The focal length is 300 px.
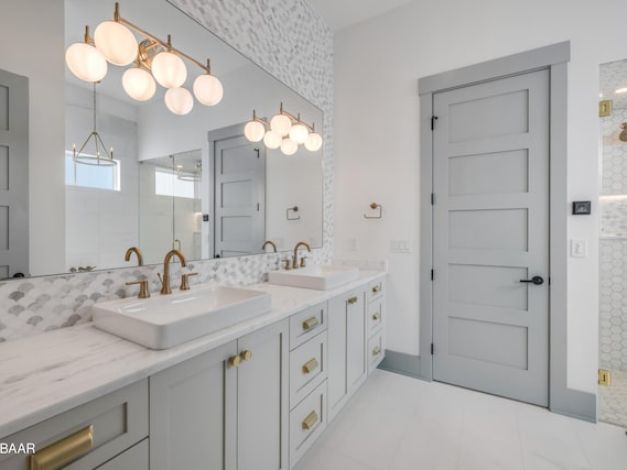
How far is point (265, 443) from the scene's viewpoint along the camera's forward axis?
3.99ft

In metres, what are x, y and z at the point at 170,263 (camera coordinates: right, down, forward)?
(-0.71, 0.14, 1.44)

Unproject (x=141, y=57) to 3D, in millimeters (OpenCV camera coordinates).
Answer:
(-780, -803, 1310)

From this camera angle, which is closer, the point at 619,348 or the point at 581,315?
the point at 581,315

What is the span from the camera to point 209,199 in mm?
1708

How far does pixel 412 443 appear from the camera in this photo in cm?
178

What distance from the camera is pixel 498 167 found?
2.30 m

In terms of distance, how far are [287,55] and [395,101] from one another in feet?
3.30

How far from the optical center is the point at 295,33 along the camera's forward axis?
7.76ft

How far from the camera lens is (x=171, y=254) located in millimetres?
1328

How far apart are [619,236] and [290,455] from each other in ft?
9.90

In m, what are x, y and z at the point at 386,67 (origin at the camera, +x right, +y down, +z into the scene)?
(0.64, -1.49, 2.70)

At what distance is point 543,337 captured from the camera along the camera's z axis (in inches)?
85.0

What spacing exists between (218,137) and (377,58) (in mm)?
1803

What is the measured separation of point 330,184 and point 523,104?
5.17 feet

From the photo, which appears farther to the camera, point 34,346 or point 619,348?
point 619,348

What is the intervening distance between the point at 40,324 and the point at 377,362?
219 cm

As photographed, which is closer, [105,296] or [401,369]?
[105,296]

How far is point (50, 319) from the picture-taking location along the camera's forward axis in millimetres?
1008

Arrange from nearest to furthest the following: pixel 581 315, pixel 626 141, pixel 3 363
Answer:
1. pixel 3 363
2. pixel 581 315
3. pixel 626 141

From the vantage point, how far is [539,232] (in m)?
2.17

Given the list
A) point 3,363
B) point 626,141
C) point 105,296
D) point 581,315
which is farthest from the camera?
point 626,141

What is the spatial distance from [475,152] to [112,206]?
95.6 inches
